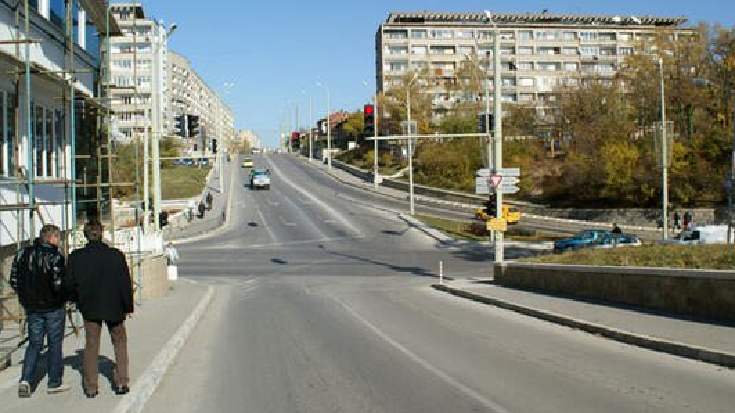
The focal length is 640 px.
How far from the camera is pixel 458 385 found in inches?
300

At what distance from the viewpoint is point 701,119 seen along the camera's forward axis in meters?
54.8

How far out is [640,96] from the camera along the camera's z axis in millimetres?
61358

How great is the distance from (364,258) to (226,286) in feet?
34.7

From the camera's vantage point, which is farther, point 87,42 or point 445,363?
point 87,42

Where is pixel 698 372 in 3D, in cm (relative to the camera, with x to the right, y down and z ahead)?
(419, 210, 796)

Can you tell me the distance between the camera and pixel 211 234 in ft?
144

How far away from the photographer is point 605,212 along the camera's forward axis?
49.8 metres

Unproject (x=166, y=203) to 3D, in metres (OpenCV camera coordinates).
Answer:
(-17.45, -0.31, 56.30)

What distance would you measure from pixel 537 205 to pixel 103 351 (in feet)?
162

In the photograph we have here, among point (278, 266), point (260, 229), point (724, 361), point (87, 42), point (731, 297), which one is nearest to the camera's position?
point (724, 361)

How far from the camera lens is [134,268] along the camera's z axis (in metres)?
17.6

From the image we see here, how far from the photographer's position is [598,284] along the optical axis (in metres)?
14.8

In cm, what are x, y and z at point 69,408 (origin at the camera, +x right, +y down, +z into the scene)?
(-292, 198, 642)

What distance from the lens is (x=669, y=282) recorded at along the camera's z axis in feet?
39.9

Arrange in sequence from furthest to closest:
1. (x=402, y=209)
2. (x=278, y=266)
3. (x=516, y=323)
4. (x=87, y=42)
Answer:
(x=402, y=209), (x=278, y=266), (x=87, y=42), (x=516, y=323)

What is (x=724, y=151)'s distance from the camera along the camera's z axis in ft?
156

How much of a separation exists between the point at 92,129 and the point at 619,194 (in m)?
41.9

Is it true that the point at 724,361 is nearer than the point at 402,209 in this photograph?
Yes

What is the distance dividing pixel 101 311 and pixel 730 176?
38.4 metres

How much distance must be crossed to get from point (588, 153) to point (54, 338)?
179ft

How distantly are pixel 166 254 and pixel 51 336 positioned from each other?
17327 mm

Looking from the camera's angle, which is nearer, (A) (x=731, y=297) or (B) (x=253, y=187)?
(A) (x=731, y=297)
